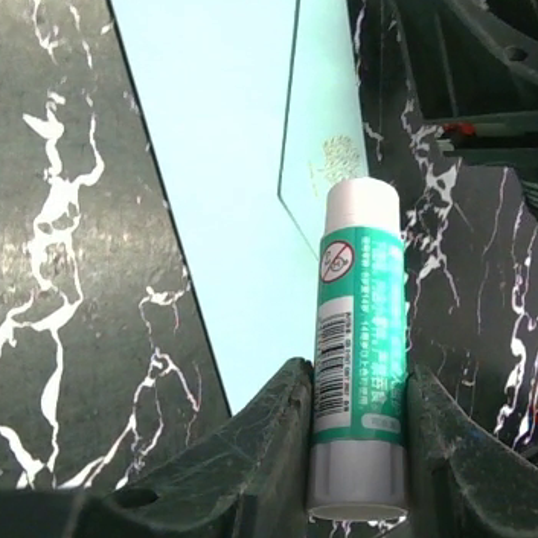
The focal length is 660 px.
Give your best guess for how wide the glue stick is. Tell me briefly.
1.8 centimeters
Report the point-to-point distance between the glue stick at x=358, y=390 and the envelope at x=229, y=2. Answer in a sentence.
I'd say 19.9 centimeters.
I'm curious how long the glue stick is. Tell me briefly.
Probably 7.4 centimeters.
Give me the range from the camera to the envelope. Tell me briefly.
26.2 centimeters, roughly.
